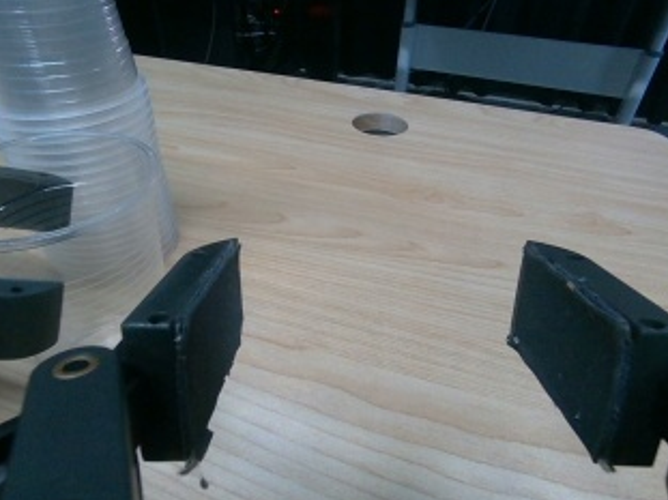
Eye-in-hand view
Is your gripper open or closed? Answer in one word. Open
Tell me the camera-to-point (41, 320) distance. 5.1 inches.
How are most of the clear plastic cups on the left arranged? Nested in a stack
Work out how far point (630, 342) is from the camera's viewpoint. 2.6 inches.
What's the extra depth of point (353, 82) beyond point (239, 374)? 77.5 inches.
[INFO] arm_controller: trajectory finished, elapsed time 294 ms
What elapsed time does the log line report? The log line reports an elapsed time of 294 ms.
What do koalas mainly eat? Koalas mainly eat eucalyptus leaves.
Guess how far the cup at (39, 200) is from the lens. 7.6 inches.
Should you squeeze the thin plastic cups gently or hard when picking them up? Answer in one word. Gently
